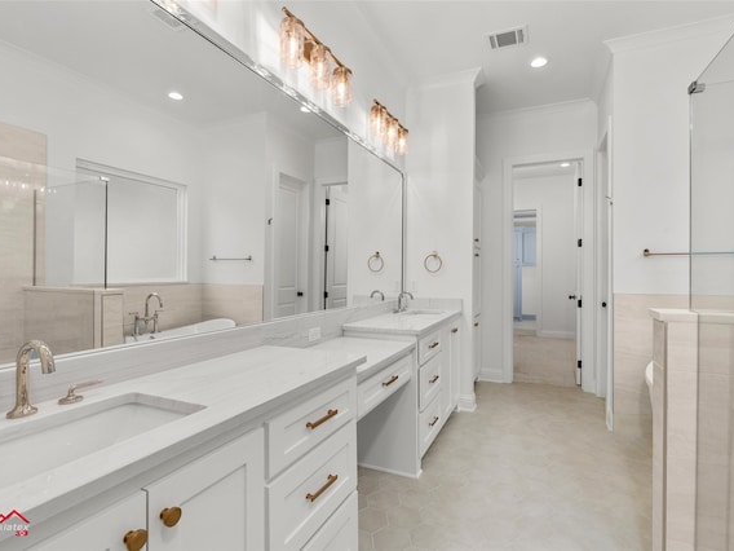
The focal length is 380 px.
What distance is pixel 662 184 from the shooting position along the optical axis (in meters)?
2.76

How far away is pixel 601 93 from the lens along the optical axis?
3437 mm

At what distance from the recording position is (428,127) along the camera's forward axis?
3.43m

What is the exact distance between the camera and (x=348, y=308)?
2.49 meters

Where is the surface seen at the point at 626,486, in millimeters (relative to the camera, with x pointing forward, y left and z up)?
(2079, -1432, -1166)

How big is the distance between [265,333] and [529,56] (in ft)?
9.73

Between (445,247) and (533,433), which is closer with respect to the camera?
(533,433)

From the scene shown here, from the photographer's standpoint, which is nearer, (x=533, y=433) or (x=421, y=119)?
(x=533, y=433)

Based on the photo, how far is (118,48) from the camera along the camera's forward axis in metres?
1.16

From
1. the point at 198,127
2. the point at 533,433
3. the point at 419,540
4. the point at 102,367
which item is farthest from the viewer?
the point at 533,433

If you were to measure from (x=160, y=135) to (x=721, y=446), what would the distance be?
213 cm

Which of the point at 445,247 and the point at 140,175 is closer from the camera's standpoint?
the point at 140,175

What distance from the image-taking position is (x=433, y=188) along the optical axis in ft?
11.1

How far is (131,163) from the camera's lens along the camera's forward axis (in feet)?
3.95

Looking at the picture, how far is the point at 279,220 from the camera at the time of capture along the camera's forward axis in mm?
1874

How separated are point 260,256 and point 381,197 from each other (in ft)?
4.98

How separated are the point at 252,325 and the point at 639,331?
2762 mm

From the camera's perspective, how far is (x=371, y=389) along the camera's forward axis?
1699 mm

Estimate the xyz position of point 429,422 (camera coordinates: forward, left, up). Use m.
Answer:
(2.45, -0.41, -0.94)

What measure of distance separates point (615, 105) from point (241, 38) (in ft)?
9.01

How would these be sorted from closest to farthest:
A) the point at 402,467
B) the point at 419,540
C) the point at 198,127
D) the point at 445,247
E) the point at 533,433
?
the point at 198,127 → the point at 419,540 → the point at 402,467 → the point at 533,433 → the point at 445,247

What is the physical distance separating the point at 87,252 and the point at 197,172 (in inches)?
19.1

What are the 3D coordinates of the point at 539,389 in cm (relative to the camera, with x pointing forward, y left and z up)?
(377, -172, -114)
